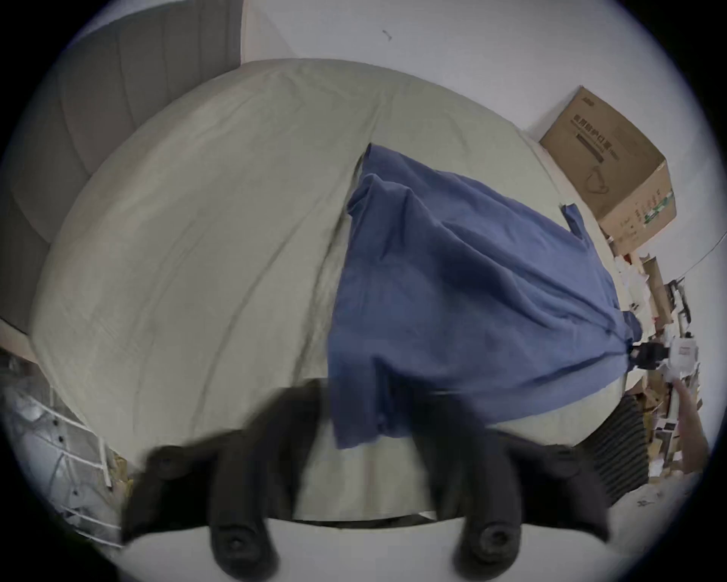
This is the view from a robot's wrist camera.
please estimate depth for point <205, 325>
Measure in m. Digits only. 0.120
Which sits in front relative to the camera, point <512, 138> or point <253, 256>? point <253, 256>
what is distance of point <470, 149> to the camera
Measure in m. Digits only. 0.300
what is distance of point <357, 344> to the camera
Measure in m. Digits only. 0.137
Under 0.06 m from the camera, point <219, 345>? No.
